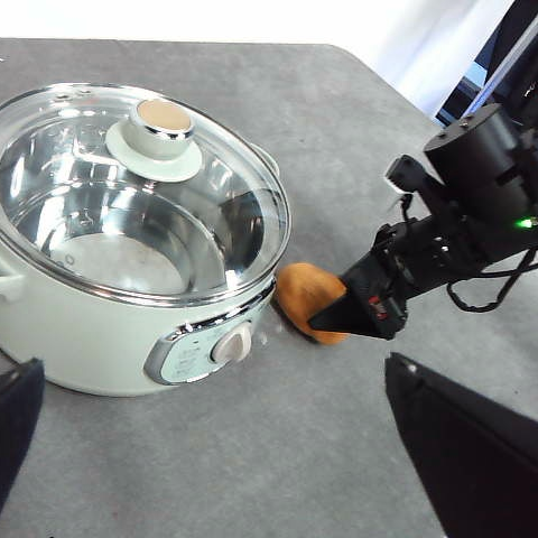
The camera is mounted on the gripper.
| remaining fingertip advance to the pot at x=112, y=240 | 0.36 meters |
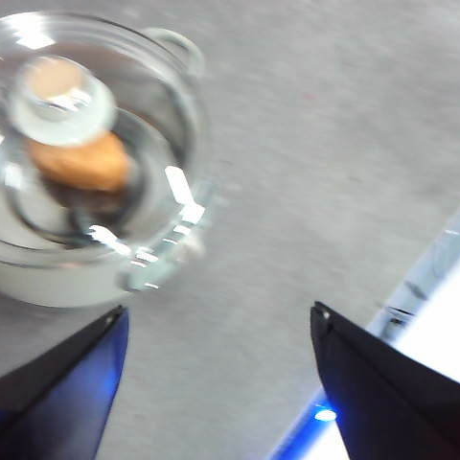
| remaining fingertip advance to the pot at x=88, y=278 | 0.19 meters |
